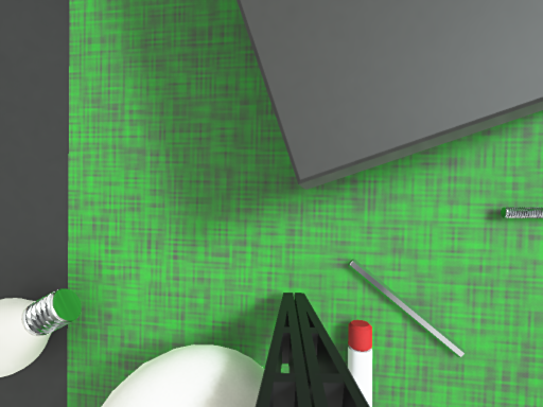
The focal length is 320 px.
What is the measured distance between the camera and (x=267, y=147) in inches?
4.94

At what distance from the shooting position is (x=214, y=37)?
0.128m

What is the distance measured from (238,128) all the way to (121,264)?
0.250ft

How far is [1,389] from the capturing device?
146mm

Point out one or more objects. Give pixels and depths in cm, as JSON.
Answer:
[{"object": "bulb", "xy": [32, 326], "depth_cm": 11.8}]

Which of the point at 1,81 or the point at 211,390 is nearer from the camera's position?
the point at 211,390

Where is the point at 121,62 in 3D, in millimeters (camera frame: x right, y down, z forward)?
(-63, -60, 134)

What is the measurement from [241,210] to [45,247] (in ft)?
0.301

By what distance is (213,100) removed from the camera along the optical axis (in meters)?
0.128

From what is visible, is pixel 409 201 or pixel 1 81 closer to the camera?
pixel 409 201

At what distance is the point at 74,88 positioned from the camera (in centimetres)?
13.7

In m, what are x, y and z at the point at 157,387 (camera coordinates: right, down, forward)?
(-0.031, 0.049, 0.085)

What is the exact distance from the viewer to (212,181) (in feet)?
0.423

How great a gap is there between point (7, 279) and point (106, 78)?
102 mm

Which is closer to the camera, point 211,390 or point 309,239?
point 211,390

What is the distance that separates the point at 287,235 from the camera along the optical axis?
0.125 meters

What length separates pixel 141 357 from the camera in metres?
0.135

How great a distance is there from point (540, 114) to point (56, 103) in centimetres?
19.2
